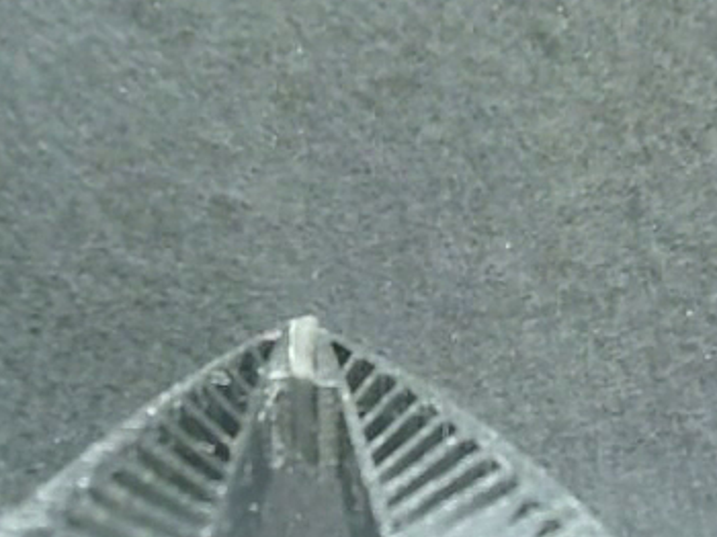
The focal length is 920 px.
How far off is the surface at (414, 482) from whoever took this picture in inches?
4 inches
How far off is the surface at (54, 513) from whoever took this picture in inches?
4 inches
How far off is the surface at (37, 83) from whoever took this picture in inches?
7 inches
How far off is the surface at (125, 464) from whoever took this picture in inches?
4 inches
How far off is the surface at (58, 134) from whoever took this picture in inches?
7 inches
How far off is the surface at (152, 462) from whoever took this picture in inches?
4 inches
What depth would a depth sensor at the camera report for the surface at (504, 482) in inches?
4 inches
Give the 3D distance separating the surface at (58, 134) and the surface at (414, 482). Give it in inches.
5 inches
